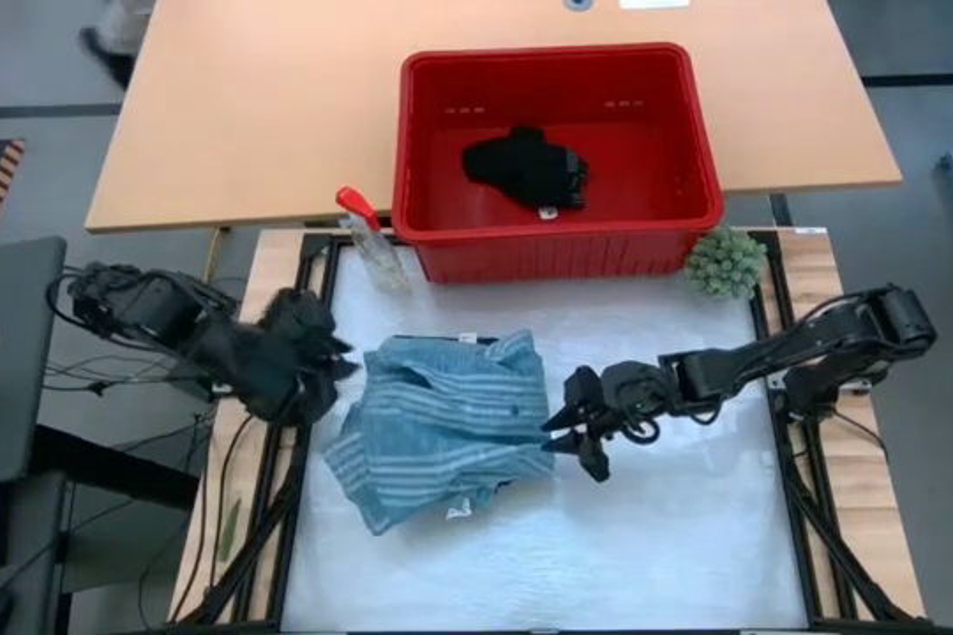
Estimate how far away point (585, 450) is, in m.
0.746
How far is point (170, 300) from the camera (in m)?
0.561
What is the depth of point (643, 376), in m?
0.696
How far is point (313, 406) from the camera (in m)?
0.659
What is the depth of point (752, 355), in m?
0.709
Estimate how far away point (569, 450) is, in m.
0.815
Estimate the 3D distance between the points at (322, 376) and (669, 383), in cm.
43.5
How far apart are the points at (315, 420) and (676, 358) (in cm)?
47.0
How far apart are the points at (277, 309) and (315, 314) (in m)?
0.101
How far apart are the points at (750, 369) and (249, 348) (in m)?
0.576
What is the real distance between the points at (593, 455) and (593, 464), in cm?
1.1
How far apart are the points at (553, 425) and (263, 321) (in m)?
0.433
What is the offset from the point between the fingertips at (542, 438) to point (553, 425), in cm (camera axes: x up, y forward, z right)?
1.7, 1.1, 1.6
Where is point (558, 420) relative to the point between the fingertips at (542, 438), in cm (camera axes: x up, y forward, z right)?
2.6, 0.5, 2.4
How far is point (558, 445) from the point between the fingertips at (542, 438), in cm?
4.9
